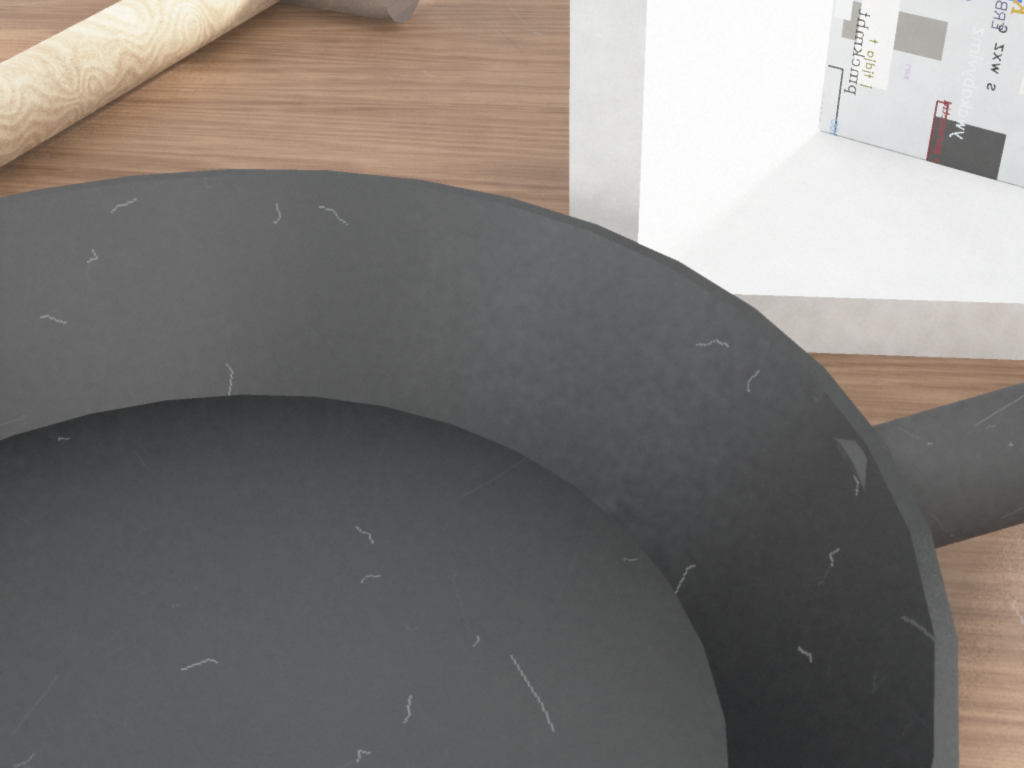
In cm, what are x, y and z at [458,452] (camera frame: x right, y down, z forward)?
(-1.1, 1.4, 27.9)

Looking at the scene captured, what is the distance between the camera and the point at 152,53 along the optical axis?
42.8 centimetres

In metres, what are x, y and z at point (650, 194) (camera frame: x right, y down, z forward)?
(0.035, -0.048, 0.343)

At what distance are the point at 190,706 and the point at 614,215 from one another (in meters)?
0.137

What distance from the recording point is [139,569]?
0.253m

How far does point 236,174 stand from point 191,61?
0.596 feet

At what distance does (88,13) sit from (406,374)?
27.6 centimetres

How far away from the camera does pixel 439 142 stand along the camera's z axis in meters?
0.403

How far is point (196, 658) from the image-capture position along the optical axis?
23.5 centimetres

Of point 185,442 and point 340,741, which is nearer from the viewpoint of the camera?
point 340,741

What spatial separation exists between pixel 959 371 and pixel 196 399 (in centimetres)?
17.0

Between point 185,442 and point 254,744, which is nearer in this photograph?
point 254,744

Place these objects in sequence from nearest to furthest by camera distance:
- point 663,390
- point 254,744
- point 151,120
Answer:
point 254,744, point 663,390, point 151,120

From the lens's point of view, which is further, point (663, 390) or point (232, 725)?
point (663, 390)

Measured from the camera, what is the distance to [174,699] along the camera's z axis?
228mm

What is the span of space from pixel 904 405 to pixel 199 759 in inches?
6.52

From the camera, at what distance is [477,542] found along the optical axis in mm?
257

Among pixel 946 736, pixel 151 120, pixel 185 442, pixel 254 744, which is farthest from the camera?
pixel 151 120

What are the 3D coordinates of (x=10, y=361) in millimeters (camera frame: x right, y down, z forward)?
(-106, -5, 286)

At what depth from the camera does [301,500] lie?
0.268 m

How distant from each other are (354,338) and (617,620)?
90mm

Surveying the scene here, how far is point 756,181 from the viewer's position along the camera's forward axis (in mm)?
347

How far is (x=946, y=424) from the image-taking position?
215 mm
